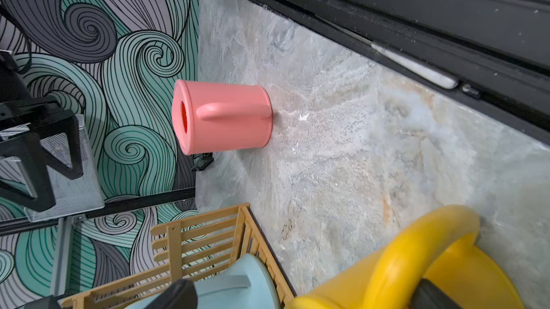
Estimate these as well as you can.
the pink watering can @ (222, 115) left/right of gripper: Left.
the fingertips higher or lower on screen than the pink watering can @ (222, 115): Lower.
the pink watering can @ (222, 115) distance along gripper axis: 201 millimeters.
